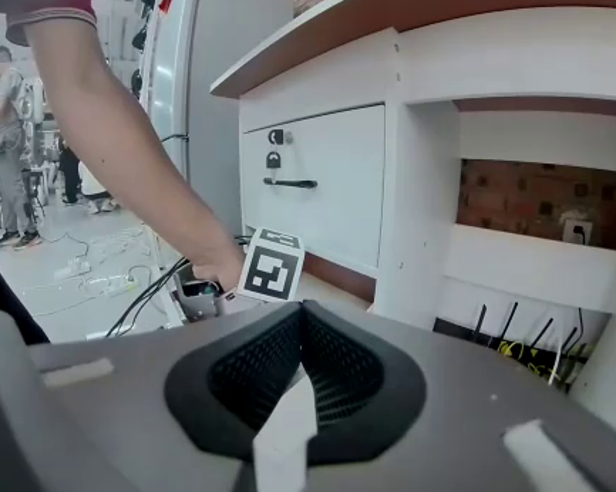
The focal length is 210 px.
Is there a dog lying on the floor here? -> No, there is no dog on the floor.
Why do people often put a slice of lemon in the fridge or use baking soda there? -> They help reduce unpleasant food smells inside the fridge.
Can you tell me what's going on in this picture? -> A person's arm reaches down to hold a device with a black-and-white marker cube near a white desk, seen from just behind a dark gripper in a busy indoor space.
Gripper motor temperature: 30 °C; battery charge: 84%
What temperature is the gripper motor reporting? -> 30 °C
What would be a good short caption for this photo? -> Reaching beside a white desk
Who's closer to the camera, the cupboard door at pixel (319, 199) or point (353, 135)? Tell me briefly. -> That would be point (353, 135).
